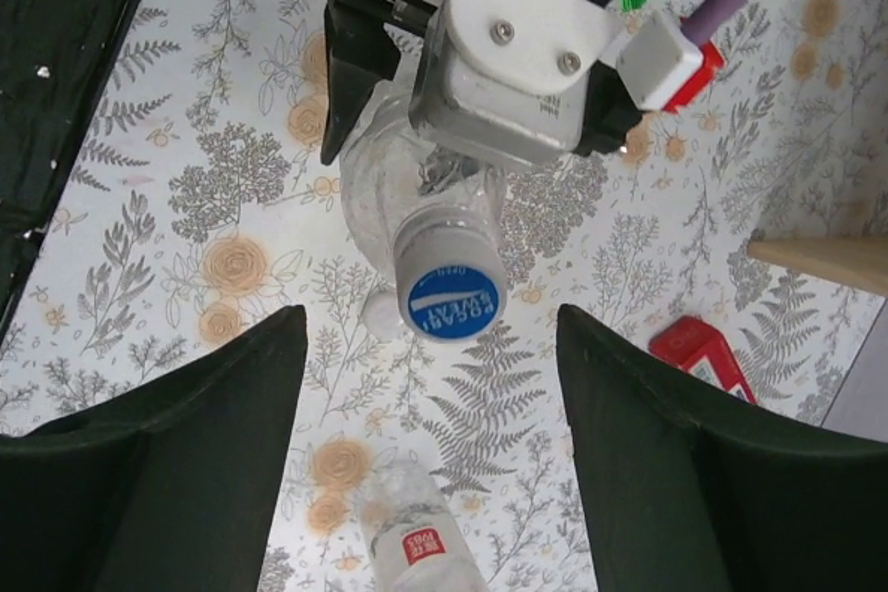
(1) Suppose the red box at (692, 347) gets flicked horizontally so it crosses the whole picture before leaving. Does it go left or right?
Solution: left
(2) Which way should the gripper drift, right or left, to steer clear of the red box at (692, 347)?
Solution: left
